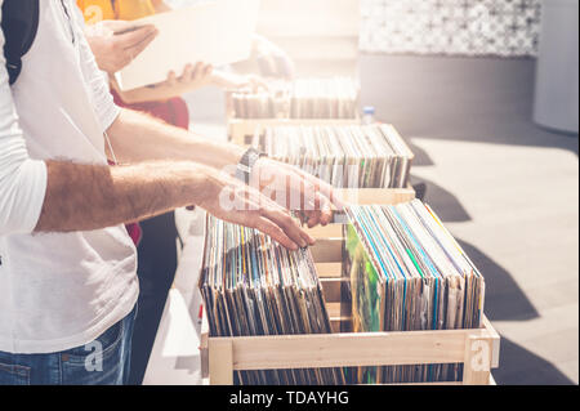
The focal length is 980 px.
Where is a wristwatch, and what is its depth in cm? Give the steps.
Position in the image: (248, 164)
Opposite edges: (240, 179), (255, 150)
Size in the image = sqrt((255 - 240)**2 + (179 - 150)**2) = 33 px
Actual size ~ 5.9 cm
Distance from the camera = focal length * actual size / size in the image = 980 * 5.9 / 33 = 175.2 cm
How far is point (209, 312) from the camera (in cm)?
147.6
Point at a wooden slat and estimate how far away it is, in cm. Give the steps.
Position in the image: (349, 348)
Opposite edges: (210, 351), (486, 335)
Size in the image = sqrt((486 - 210)**2 + (351 - 335)**2) = 276 px
Actual size ~ 41.7 cm
Distance from the camera = focal length * actual size / size in the image = 980 * 41.7 / 276 = 148.1 cm
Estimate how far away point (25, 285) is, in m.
1.529
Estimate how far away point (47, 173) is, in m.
1.346
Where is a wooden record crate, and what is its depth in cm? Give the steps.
Position in the image: (348, 342)
Opposite edges: (201, 334), (498, 342)
Size in the image = sqrt((498 - 201)**2 + (342 - 334)**2) = 297 px
Actual size ~ 44.8 cm
Distance from the camera = focal length * actual size / size in the image = 980 * 44.8 / 297 = 147.8 cm
